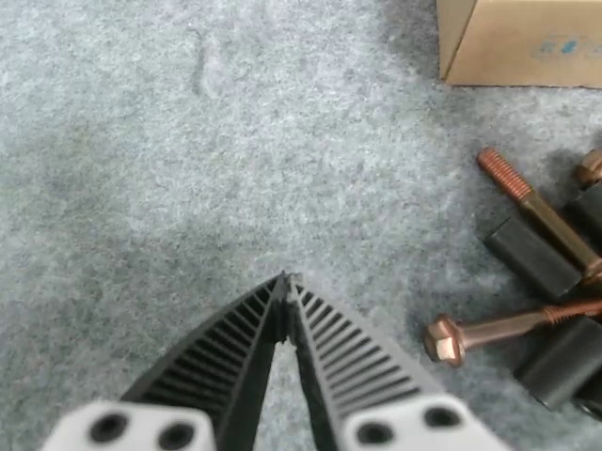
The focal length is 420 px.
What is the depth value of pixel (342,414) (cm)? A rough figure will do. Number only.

8

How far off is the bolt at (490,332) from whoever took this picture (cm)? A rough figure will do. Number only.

16

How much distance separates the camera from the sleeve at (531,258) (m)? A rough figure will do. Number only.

0.17

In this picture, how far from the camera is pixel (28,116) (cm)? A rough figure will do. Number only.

22

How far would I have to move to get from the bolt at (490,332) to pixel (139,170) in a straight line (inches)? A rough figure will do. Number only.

7

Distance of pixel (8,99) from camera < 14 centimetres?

No

